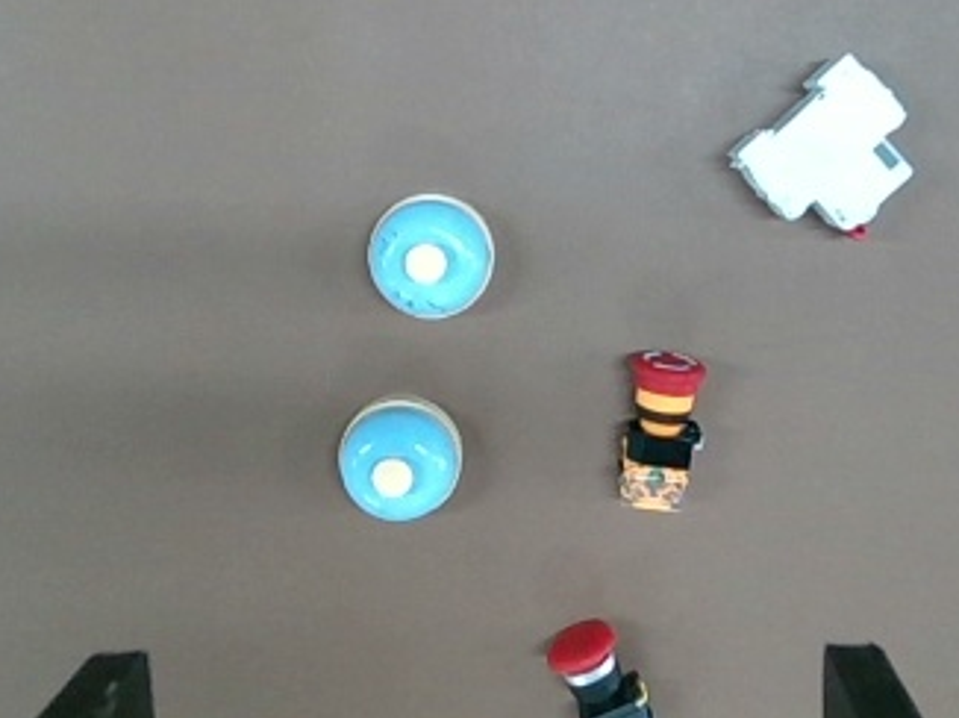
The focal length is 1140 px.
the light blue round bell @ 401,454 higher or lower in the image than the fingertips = higher
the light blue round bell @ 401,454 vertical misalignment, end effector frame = 8.5cm down
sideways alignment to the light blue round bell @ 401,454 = 6.6cm to the left
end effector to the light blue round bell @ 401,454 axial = 39.4cm
